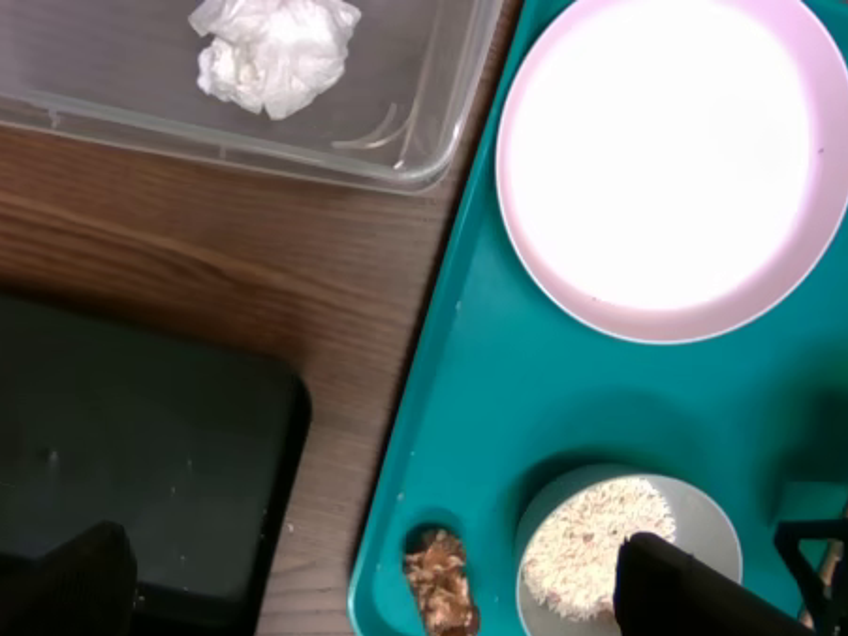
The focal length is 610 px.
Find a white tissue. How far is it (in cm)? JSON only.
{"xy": [273, 59], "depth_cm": 27.4}
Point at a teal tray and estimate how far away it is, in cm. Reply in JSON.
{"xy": [741, 413], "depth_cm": 35.4}
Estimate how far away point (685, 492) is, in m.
0.333
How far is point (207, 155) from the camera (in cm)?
31.6
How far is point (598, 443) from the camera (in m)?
0.354
